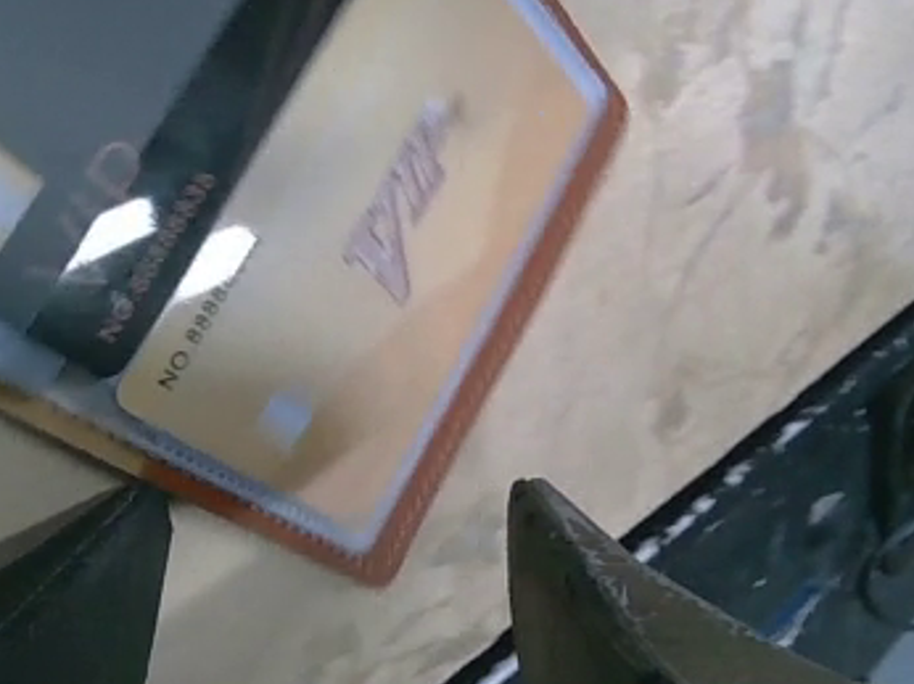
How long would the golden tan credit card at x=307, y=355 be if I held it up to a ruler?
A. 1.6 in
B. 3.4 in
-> B. 3.4 in
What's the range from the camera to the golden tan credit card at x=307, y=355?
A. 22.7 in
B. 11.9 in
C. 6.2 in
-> C. 6.2 in
